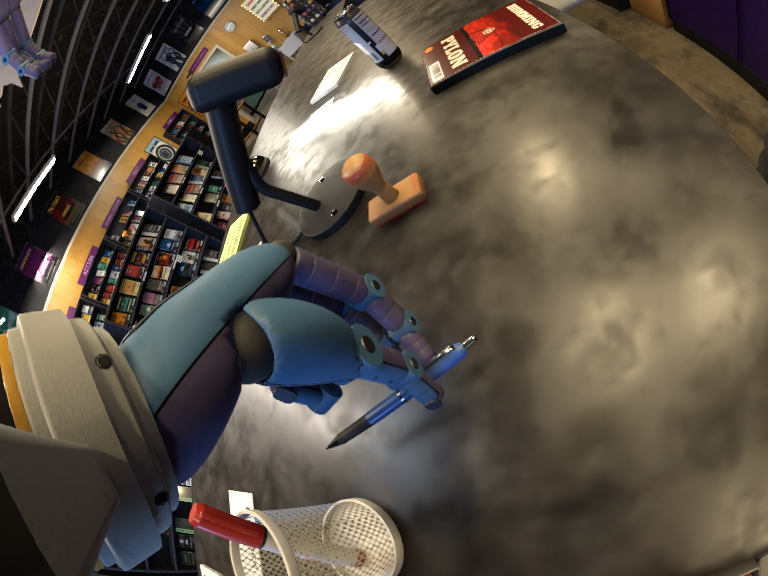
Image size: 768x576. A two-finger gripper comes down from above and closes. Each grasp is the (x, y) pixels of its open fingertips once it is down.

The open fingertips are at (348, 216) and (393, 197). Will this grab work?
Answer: No

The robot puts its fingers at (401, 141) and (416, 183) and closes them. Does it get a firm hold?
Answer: No

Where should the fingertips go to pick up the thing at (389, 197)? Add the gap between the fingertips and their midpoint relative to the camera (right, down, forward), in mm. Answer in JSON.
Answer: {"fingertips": [[352, 200], [395, 159]], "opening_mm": 55, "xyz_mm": [-10, -96, 267]}

